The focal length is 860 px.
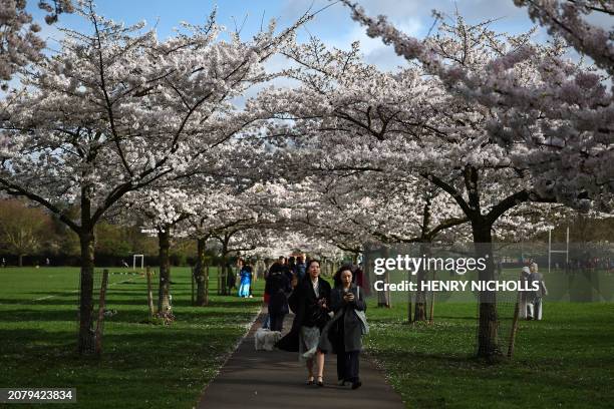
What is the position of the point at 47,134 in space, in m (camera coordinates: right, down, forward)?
(-4.31, -1.16, 14.25)

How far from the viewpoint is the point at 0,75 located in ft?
29.2

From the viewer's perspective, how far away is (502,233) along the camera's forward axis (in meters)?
28.3

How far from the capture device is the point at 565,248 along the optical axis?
2628 inches

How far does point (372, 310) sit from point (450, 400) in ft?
70.0

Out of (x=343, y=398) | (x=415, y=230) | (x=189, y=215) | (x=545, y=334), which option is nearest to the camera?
(x=343, y=398)

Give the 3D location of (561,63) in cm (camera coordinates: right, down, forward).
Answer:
(253, -140, 853)

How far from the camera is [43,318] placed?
79.8ft

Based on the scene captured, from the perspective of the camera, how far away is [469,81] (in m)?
7.90

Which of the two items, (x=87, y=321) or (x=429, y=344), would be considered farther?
(x=429, y=344)

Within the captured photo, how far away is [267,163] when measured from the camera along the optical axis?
52.7 ft

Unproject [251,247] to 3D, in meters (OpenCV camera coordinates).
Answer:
(-2.83, 2.17, 43.62)

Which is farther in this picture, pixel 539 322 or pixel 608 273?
pixel 608 273

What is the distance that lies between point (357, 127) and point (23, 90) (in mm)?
6208

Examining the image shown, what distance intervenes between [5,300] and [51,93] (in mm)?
22076

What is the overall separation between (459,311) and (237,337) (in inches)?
606

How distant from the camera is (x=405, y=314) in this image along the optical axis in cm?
2930

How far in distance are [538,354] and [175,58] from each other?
8.78 m

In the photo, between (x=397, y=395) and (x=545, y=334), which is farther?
(x=545, y=334)

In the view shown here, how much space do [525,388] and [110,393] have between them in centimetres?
549

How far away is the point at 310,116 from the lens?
15781 millimetres

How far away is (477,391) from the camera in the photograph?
37.0ft

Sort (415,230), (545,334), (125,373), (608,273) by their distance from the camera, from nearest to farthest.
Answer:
1. (125,373)
2. (545,334)
3. (415,230)
4. (608,273)
